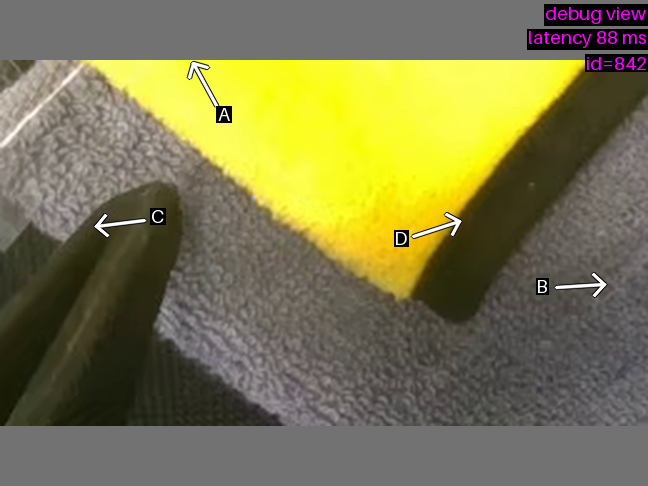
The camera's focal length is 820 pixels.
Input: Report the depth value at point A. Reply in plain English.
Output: Point A lies at roughly 12.0 cm from the camera.
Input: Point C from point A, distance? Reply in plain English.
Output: Taking depth into account, point C and point A are 2.7 cm apart.
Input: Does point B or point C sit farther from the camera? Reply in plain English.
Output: When point B and point C are compared by camera distance, the farther is point B.
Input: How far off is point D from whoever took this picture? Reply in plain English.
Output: The range from the camera to point D is 12.6 cm.
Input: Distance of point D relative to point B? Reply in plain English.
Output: Point D lies at a distance from point B of about 3.0 cm.
